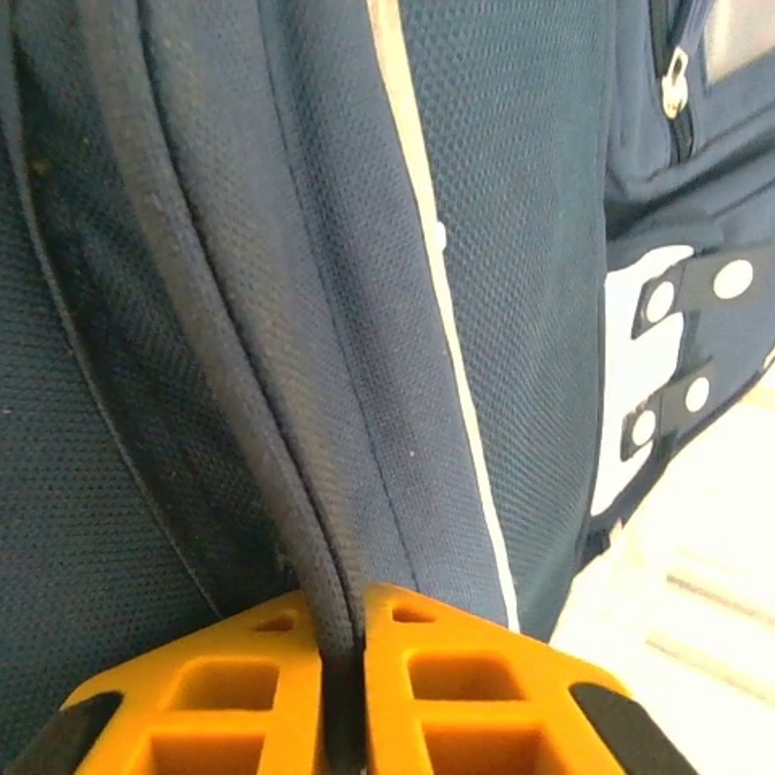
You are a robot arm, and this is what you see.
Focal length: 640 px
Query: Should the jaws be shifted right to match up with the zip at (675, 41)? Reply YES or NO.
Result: YES
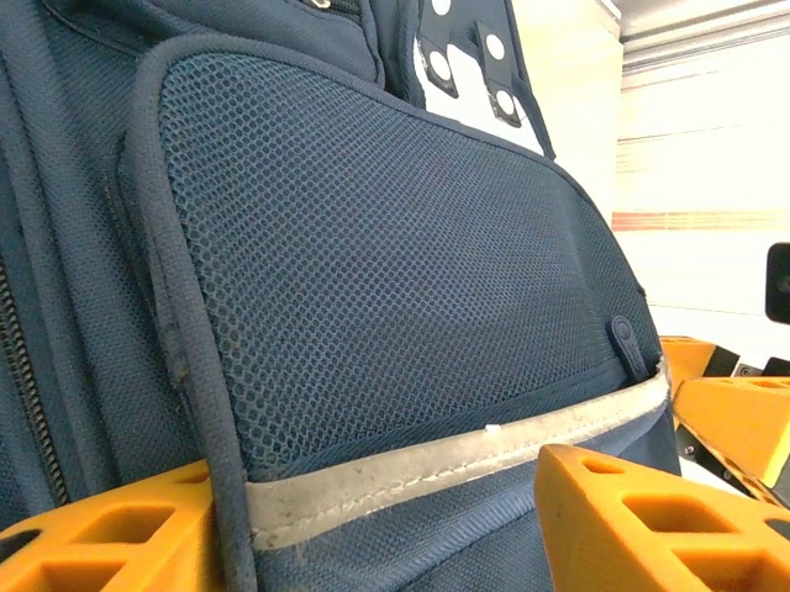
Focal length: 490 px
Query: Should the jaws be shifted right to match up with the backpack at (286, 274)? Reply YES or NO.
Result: NO
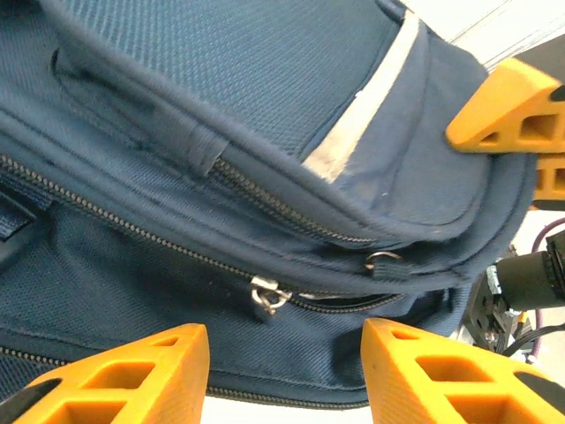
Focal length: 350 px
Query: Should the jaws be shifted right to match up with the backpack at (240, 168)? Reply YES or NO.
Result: NO
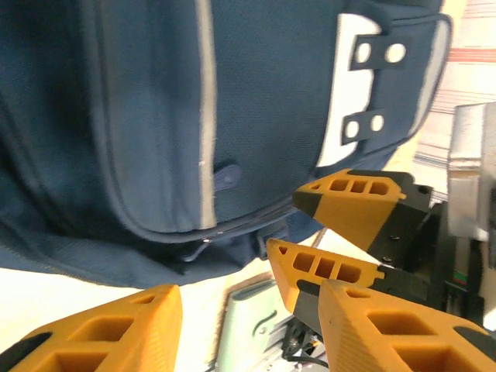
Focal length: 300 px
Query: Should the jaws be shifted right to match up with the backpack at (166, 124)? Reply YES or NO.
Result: NO
